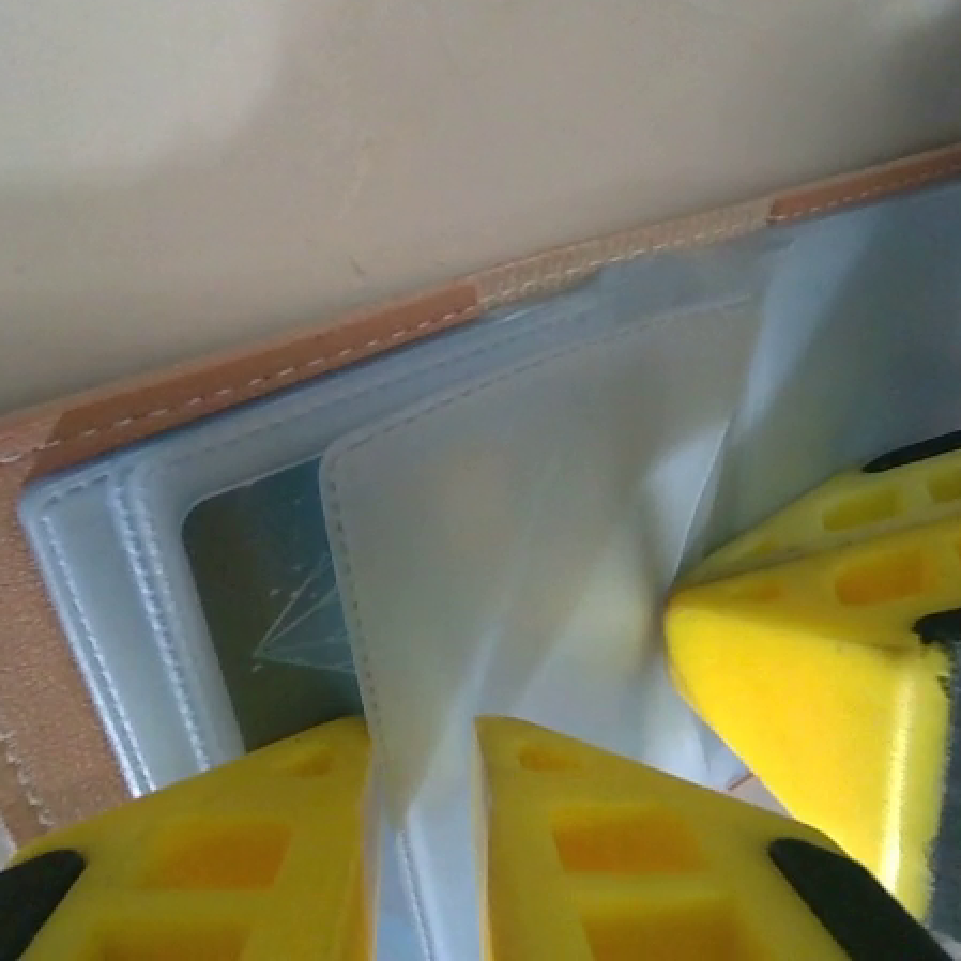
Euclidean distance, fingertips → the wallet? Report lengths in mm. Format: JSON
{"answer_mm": 28}

